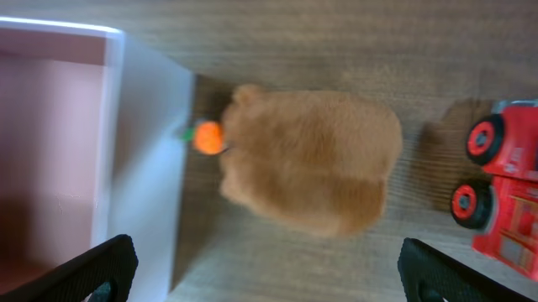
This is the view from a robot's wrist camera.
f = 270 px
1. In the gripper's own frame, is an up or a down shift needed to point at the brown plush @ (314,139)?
up
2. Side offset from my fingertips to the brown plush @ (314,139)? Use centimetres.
2.3 centimetres right
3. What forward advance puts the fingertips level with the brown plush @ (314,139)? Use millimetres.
49 millimetres
